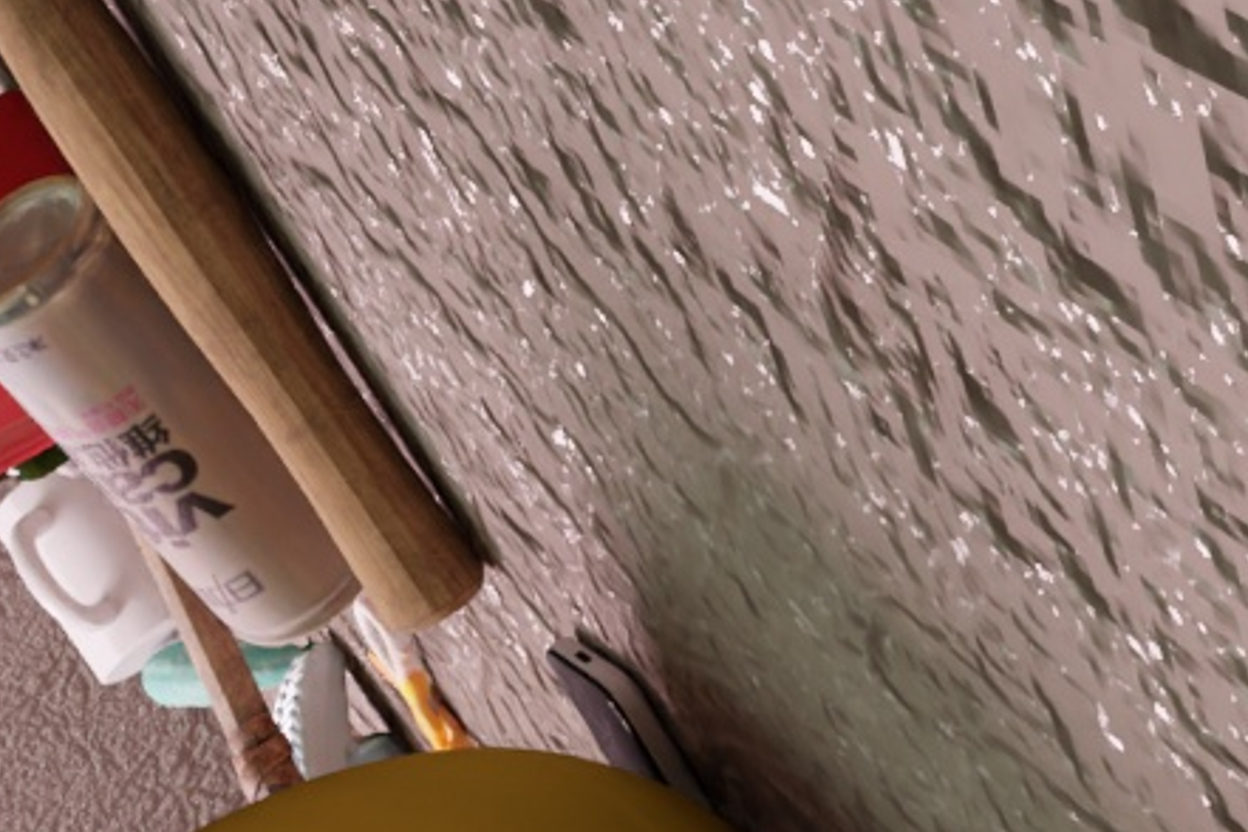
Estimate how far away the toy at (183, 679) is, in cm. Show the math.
Opposite edges: (138, 674), (290, 679)
Real span ≈ 7.0 cm
Span in the image = √((290 − 138)² + (679 − 674)²) = 152 px
Focal length ≈ 2600 px
Distance = focal length × real span ÷ span in the image = 2600 × 7.0 ÷ 152 = 119.7 cm
